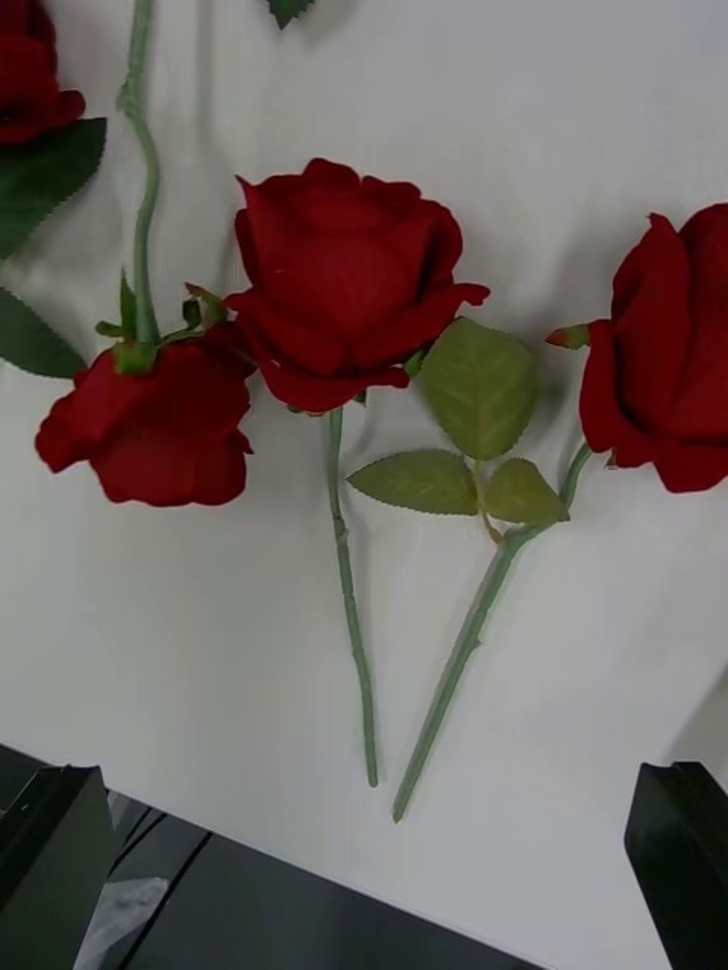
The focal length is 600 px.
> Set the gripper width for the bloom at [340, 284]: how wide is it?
0.079 metres
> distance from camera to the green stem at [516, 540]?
0.263 metres
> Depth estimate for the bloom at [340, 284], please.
0.181 metres
